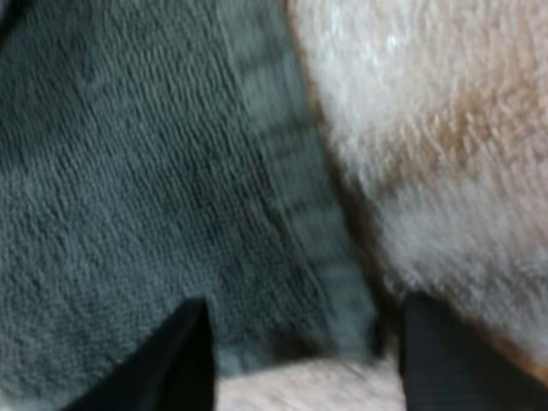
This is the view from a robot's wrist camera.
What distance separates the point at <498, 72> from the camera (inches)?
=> Roughly 3.5 in
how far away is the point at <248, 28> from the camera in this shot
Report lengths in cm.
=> Roughly 10.2 cm
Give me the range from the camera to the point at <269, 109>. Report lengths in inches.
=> Roughly 4.1 in
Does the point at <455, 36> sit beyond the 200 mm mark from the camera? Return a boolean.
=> False
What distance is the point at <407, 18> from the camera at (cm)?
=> Roughly 9.2 cm
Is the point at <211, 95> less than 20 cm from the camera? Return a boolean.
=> True
